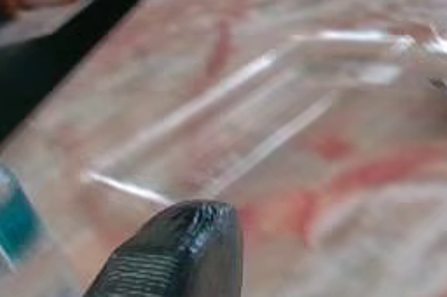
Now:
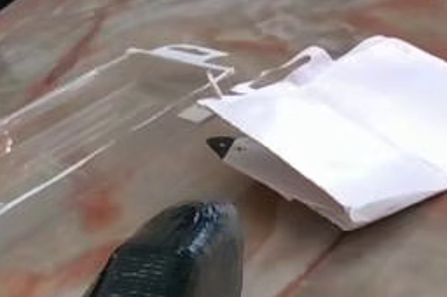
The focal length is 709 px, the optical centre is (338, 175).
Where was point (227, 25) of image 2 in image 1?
[359, 19]
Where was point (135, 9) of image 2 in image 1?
[253, 19]
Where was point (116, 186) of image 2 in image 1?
[338, 133]
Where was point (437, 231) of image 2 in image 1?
out of view
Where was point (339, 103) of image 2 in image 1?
out of view
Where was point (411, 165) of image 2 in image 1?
out of view
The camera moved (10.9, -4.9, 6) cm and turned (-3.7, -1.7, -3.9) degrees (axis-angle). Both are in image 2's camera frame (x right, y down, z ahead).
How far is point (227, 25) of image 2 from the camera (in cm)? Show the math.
Same point in image 1: (359, 19)
Lens distortion: small
Corrected for the turn = (359, 19) rotated by (3.7, 1.7, 3.9) degrees = (393, -27)
Disparity in x = 393 - 227 = 166 px
Pixels from centre = 393 - 338 = 55 px
Depth = (focal length × move right - pixels from centre × move ahead) / disparity = (709 × 10.9 - 55 × 6) / 166 = (7728.1 - 330) / 166 = 7398.1 / 166 = 44.6 cm
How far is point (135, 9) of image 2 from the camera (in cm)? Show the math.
Same point in image 1: (253, 19)
Lens distortion: small
Corrected for the turn = (253, 19) rotated by (3.7, 1.7, 3.9) degrees = (286, -34)
Disparity in x = 286 - 135 = 151 px
Pixels from centre = 286 - 338 = -52 px
Depth = (focal length × move right - pixels from centre × move ahead) / disparity = (709 × 10.9 - (-52) × 6) / 151 = (7728.1 - (-312)) / 151 = 8040.1 / 151 = 53.2 cm
